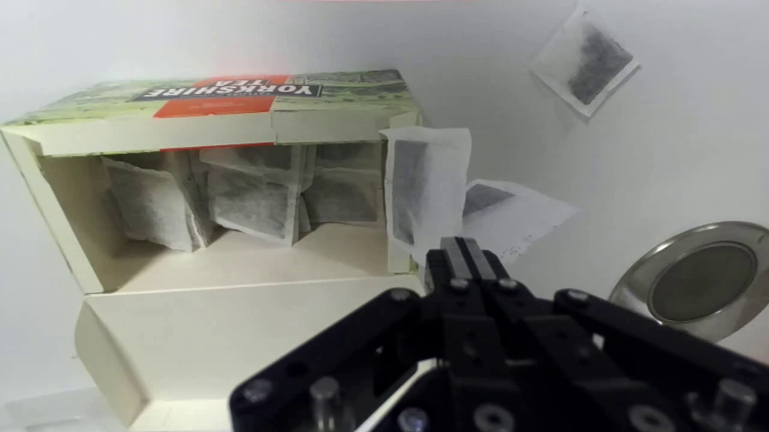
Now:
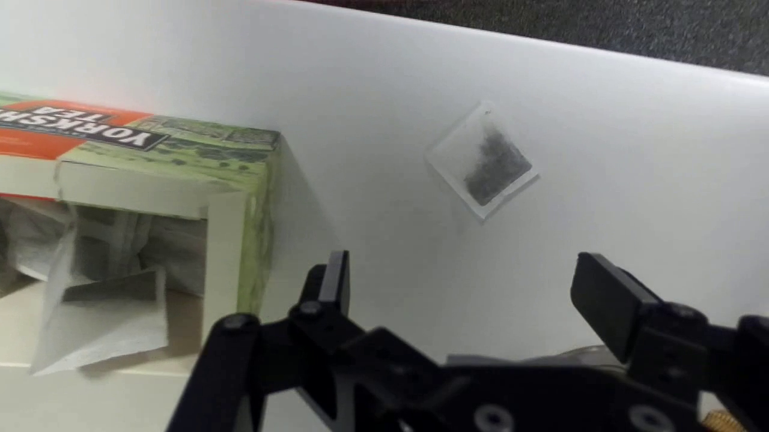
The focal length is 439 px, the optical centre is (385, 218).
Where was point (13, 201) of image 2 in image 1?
[211, 162]
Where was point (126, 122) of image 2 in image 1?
[283, 81]
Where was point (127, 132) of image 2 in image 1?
[293, 87]
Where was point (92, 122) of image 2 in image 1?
[262, 85]
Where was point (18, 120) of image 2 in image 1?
[214, 91]
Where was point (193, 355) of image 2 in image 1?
[373, 262]
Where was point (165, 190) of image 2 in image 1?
[353, 120]
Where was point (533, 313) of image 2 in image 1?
[642, 201]
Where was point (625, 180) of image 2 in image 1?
[727, 54]
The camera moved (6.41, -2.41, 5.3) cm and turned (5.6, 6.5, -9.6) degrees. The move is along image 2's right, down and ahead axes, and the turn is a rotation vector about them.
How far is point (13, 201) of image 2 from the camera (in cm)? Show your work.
Match in image 1: (211, 162)
Lens distortion: small
Without the rotation = (211, 162) rotated by (-5.6, -6.5, 9.6) degrees = (162, 170)
Shift in x = 162 - 13 = 149 px
Pixels from centre = 162 - 385 = -223 px
Depth = (focal length × move right - pixels from centre × move ahead) / shift = (439 × 6.41 - (-223) × 5.3) / 149 = (2813.99 - (-1181.9)) / 149 = 3995.89 / 149 = 26.8 cm
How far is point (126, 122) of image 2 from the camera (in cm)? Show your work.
Match in image 1: (283, 81)
Lens distortion: small
Without the rotation = (283, 81) rotated by (-5.6, -6.5, 9.6) degrees = (254, 104)
Shift in x = 254 - 126 = 128 px
Pixels from centre = 254 - 385 = -131 px
Depth = (focal length × move right - pixels from centre × move ahead) / shift = (439 × 6.41 - (-131) × 5.3) / 128 = (2813.99 - (-694.3)) / 128 = 3508.29 / 128 = 27.4 cm
